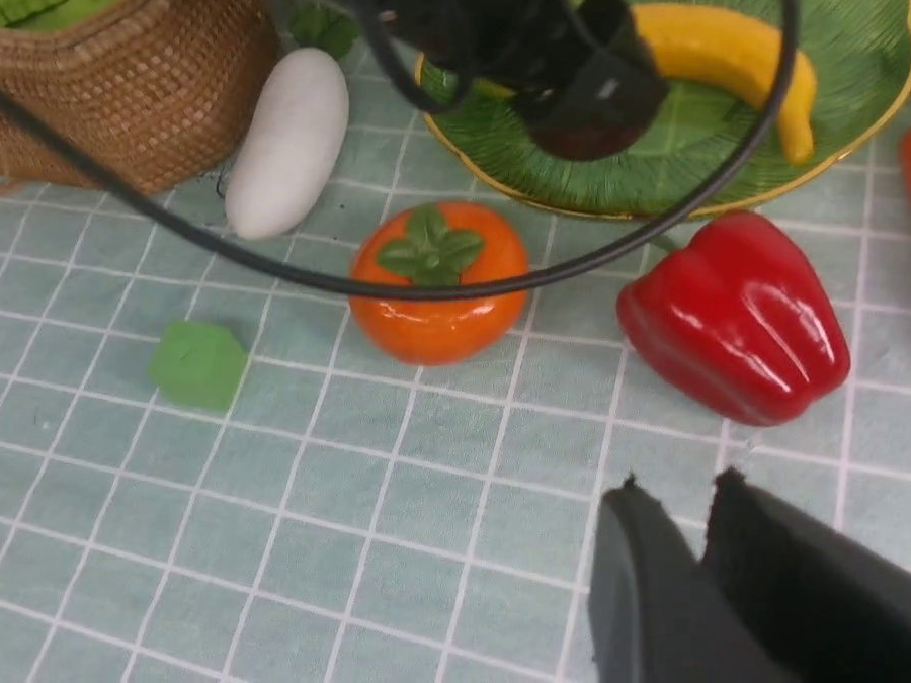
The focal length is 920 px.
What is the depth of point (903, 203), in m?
0.445
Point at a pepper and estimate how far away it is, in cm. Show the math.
Position in the image: (738, 314)
Edges: (679, 250), (804, 412)
Span in pixels = √((804 - 679)² + (412 - 250)²) = 205 px
Real span ≈ 8.3 cm
Depth = focal length · real span / span in pixels = 920 · 8.3 / 205 = 37.2 cm
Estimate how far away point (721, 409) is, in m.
0.407
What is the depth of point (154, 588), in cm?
45.4
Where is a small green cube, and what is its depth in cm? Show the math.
Position in the image: (197, 363)
Edges: (153, 354), (243, 375)
Span in pixels = √((243 - 153)² + (375 - 354)²) = 92 px
Real span ≈ 5.0 cm
Depth = focal length · real span / span in pixels = 920 · 5.0 / 92 = 50.0 cm
